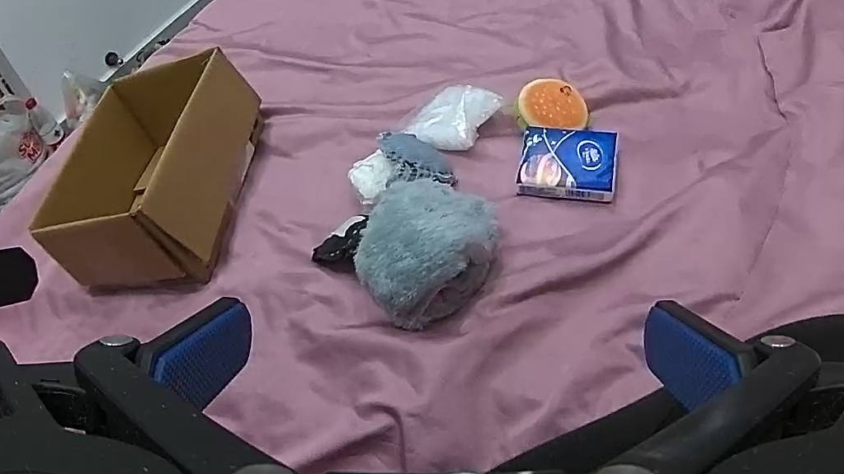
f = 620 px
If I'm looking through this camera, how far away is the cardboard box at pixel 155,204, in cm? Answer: 40.8 cm
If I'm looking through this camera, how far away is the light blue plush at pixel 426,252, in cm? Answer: 34.5 cm
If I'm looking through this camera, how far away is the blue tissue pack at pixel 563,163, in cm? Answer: 43.4 cm
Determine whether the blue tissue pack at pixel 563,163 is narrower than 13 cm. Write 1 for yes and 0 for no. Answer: 1
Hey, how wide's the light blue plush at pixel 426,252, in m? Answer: 0.080 m
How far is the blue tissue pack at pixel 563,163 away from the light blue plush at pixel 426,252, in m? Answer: 0.139 m
